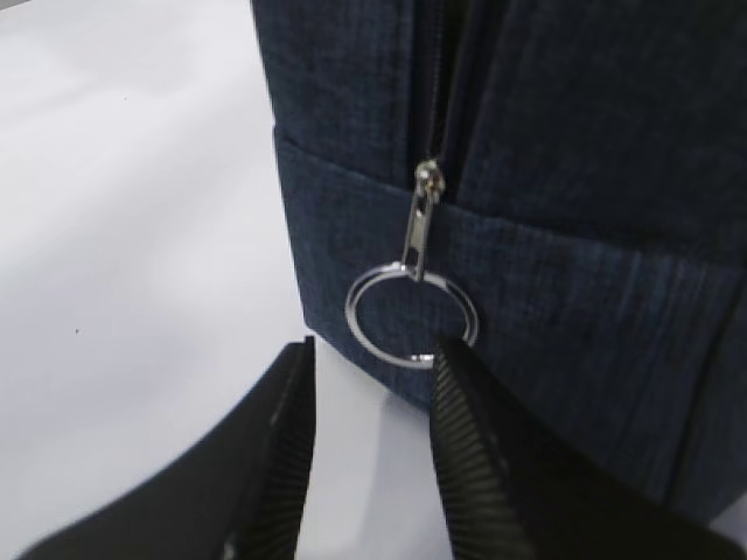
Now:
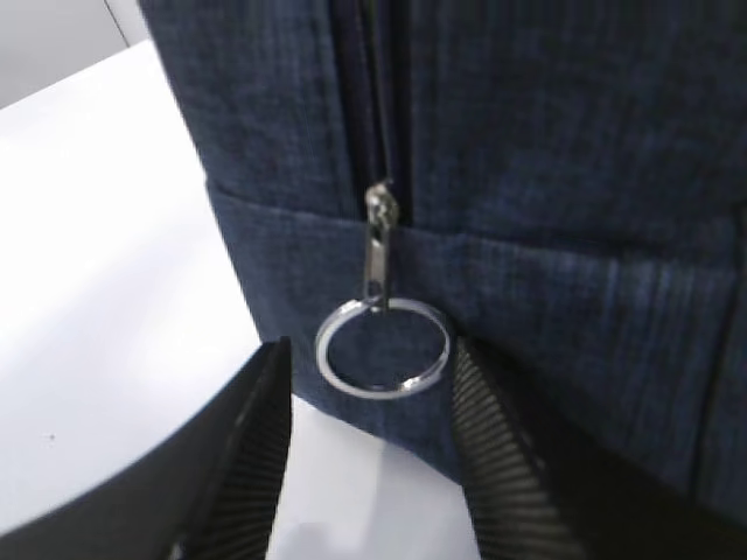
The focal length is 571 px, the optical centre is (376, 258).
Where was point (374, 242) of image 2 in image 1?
[417, 212]
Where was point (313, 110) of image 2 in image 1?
[386, 81]
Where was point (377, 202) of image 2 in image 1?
[426, 176]
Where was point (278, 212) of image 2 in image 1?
[333, 168]
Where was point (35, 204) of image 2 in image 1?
[60, 114]
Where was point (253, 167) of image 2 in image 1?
[317, 123]
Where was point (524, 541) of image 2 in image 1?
on the gripper
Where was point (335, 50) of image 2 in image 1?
[418, 30]
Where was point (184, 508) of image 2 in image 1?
on the gripper
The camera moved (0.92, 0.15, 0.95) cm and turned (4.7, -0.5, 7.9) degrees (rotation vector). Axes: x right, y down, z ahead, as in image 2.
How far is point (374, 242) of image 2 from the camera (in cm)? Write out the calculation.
Match in image 1: (417, 212)
Lens distortion: small
Without the rotation = (417, 212) rotated by (-4.7, 0.5, -7.9) degrees = (418, 253)
Parallax in x = 418 - 374 = 44 px
Pixels from centre = 418 - 376 = 42 px
Depth = (focal length × move right - pixels from centre × move ahead) / parallax = (571 × 0.92 - 42 × 0.95) / 44 = (525.32 - 39.9) / 44 = 485.42 / 44 = 11.0 cm
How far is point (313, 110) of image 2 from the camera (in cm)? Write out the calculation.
Match in image 1: (386, 81)
Lens distortion: small
Without the rotation = (386, 81) rotated by (-4.7, 0.5, -7.9) degrees = (370, 131)
Parallax in x = 370 - 313 = 57 px
Pixels from centre = 370 - 376 = -6 px
Depth = (focal length × move right - pixels from centre × move ahead) / parallax = (571 × 0.92 - (-6) × 0.95) / 57 = (525.32 - (-5.7)) / 57 = 531.02 / 57 = 9.3 cm
